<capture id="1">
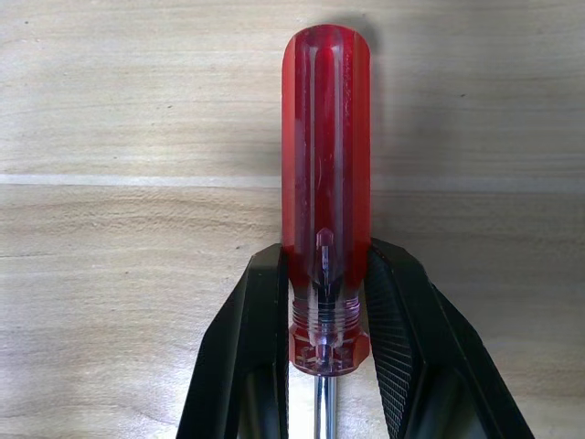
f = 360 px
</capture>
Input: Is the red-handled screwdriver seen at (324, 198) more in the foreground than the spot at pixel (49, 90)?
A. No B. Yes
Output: B.
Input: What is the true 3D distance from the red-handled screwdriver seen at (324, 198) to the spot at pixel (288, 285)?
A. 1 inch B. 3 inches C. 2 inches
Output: A.
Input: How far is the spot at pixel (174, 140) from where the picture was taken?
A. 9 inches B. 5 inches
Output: B.
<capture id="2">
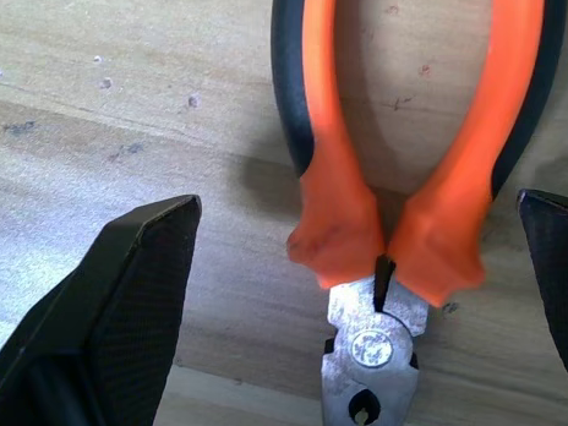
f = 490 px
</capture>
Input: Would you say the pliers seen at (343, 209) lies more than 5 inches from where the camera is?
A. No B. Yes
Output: A.
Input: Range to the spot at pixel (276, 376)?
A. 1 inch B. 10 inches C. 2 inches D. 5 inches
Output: D.
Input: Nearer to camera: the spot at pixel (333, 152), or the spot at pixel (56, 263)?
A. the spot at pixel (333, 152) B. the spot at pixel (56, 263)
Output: A.
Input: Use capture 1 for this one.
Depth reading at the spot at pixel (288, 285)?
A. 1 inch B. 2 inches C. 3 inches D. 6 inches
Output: C.
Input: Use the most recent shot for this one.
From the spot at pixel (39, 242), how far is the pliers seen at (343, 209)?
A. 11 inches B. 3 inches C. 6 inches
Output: B.
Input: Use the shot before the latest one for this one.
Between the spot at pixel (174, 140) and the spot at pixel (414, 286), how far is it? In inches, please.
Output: 3 inches
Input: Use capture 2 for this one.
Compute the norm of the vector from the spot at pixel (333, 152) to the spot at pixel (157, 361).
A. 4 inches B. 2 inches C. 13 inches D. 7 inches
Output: B.
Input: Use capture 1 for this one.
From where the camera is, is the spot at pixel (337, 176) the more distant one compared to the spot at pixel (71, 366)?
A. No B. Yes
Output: A.
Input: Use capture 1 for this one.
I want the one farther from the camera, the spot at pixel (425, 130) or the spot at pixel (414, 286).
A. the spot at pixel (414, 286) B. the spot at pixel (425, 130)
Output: B.
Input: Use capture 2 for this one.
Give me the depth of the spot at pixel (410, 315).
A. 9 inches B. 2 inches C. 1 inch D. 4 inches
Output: D.
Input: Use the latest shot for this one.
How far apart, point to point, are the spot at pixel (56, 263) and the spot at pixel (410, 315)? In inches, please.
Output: 3 inches
